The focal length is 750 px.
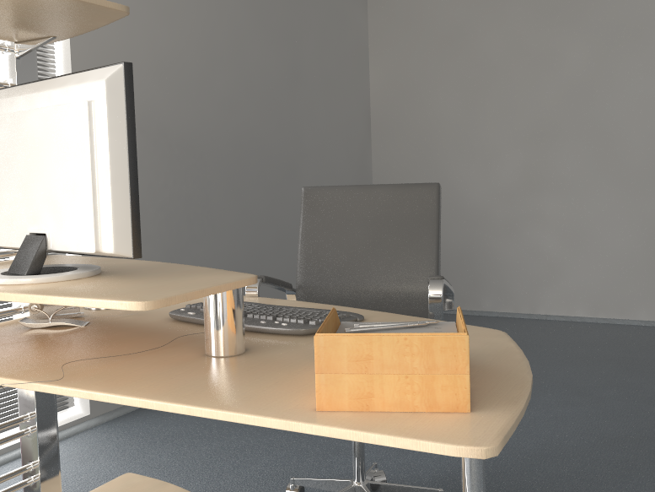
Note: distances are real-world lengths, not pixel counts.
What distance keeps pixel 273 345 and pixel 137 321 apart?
0.49m

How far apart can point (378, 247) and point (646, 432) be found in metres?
1.47

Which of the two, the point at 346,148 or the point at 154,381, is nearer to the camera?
the point at 154,381

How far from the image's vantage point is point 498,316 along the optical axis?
5.58 metres

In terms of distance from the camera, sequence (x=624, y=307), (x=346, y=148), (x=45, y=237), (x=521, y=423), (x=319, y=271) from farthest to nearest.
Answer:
(x=346, y=148)
(x=624, y=307)
(x=521, y=423)
(x=319, y=271)
(x=45, y=237)

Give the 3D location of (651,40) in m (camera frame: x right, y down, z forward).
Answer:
(2.14, -1.36, 4.94)

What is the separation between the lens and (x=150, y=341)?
5.37 feet

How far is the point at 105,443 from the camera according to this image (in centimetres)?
313

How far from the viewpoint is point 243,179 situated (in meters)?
4.39

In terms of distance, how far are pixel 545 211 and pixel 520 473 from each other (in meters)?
3.00

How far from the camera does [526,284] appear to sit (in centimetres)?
549

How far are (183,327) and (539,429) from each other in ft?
6.30

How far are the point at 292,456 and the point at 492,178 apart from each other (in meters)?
3.22

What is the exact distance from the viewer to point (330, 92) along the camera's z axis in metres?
5.34

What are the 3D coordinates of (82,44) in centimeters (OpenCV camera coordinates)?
(-109, -89, 327)

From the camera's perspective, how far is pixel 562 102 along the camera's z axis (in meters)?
5.24

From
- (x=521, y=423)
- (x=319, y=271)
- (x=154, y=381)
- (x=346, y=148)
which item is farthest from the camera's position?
(x=346, y=148)

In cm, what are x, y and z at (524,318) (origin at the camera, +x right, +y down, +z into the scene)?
(144, 53, 549)

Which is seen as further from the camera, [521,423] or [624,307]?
[624,307]

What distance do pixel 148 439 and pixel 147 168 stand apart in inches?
51.2

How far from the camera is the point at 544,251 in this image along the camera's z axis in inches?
213

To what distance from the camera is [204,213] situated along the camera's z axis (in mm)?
4070

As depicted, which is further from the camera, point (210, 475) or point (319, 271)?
point (210, 475)
